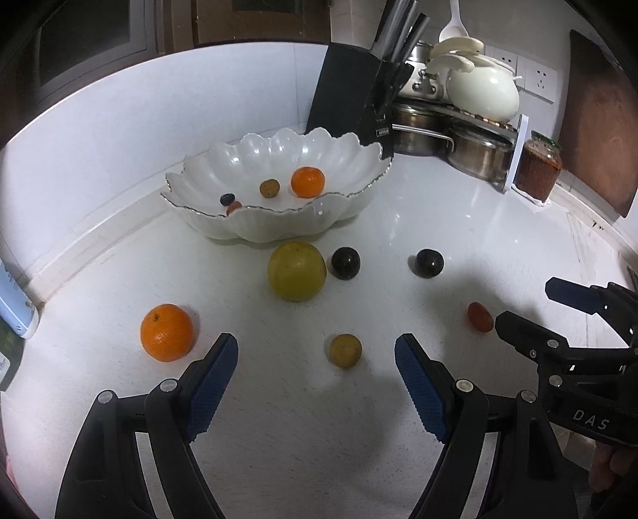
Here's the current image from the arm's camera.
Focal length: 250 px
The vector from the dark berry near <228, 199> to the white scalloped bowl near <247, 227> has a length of 0.135 m.
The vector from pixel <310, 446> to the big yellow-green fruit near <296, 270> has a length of 0.125 m.
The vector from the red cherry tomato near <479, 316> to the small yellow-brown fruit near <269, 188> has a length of 0.280 m.
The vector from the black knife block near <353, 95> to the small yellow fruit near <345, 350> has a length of 0.367 m.
